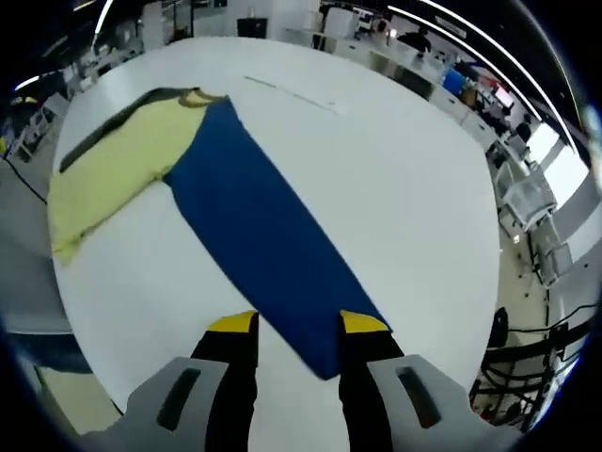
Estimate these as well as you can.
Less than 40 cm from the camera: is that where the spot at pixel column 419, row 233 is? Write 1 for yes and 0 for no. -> 1
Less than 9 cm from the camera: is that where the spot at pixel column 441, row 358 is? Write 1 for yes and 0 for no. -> 0
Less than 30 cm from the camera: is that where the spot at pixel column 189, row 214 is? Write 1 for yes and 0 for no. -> 1
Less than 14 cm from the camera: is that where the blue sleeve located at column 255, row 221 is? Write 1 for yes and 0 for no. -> 0
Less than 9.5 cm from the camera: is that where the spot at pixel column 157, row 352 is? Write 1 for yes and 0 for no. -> 0
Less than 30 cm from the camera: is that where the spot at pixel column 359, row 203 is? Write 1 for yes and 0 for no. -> 1
